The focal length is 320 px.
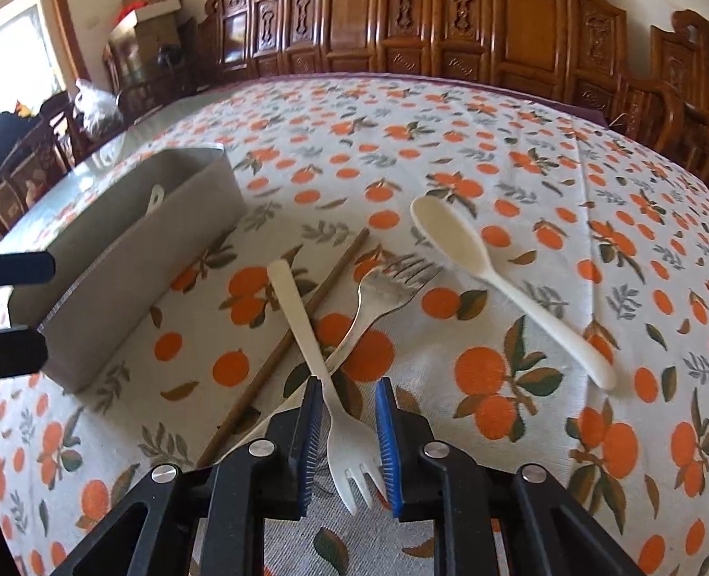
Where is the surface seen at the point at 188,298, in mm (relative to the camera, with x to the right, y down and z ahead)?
(-107, 6, 188)

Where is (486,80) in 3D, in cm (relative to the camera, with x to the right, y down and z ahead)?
(46.6, -74.1, 89.3)

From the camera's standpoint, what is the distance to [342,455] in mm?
116

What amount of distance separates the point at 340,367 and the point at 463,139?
28.0cm

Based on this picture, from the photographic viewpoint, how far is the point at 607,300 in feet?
0.504

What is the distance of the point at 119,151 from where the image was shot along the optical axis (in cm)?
52.8

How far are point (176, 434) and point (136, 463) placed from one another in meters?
0.031

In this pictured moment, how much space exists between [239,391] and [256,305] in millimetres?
53

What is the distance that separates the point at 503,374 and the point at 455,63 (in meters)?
1.196

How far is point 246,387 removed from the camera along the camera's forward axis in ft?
0.472

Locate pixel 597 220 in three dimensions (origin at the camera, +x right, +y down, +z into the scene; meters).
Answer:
(0.199, -0.059, 0.204)

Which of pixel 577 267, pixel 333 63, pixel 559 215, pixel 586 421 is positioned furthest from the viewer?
pixel 333 63

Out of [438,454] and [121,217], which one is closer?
[438,454]

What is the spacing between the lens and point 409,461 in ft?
0.240

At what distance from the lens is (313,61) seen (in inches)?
45.99

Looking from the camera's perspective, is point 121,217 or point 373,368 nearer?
point 373,368

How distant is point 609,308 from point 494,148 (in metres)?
0.207

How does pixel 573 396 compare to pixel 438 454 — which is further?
pixel 573 396

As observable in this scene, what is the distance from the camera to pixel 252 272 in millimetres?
196

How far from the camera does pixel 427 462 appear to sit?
70 mm

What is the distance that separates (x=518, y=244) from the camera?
19.1 centimetres

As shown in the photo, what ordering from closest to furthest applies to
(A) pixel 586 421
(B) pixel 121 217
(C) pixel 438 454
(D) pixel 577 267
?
(C) pixel 438 454, (A) pixel 586 421, (D) pixel 577 267, (B) pixel 121 217
